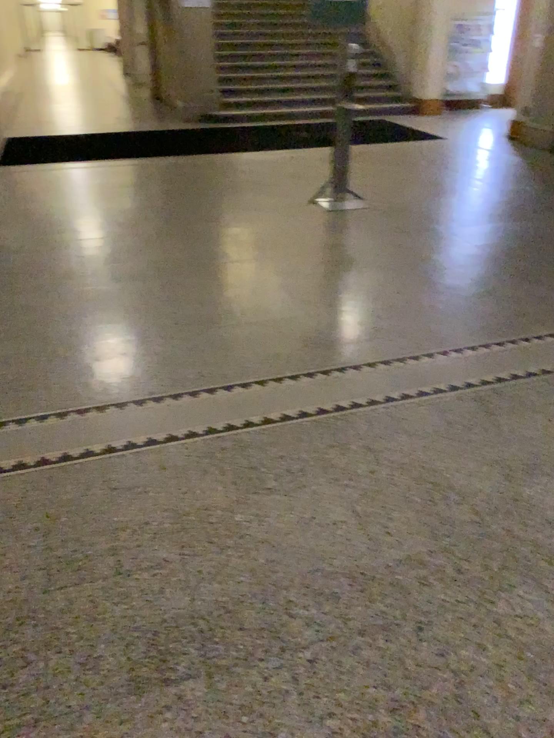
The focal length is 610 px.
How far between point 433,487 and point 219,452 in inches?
32.2

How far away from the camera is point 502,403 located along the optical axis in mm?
2709

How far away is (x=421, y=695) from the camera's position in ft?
5.01

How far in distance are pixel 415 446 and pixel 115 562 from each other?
121 centimetres

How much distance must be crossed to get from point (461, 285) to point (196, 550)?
266 centimetres

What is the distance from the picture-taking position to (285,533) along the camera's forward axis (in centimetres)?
202

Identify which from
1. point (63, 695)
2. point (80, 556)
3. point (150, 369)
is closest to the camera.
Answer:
point (63, 695)

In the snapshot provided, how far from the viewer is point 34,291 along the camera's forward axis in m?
3.81

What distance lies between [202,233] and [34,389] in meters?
2.38

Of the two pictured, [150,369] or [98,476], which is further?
[150,369]

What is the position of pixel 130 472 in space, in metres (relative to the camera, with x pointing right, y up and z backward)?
(-0.54, -0.42, -2.28)

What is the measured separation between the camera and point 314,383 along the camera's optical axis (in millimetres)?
2869

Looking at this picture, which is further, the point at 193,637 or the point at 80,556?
the point at 80,556

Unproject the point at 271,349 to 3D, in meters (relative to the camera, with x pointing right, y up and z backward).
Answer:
(-0.02, 0.06, -3.17)

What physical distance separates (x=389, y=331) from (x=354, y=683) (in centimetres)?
208

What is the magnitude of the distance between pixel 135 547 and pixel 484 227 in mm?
3929

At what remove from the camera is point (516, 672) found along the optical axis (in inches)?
62.4

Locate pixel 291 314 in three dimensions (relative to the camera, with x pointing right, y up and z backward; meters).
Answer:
(0.09, 0.27, -3.54)

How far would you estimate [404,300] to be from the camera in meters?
3.70

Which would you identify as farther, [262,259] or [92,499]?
[262,259]

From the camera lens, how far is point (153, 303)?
12.0 ft

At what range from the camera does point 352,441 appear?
2459mm

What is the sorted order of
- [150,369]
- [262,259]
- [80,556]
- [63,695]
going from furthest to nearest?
[262,259]
[150,369]
[80,556]
[63,695]
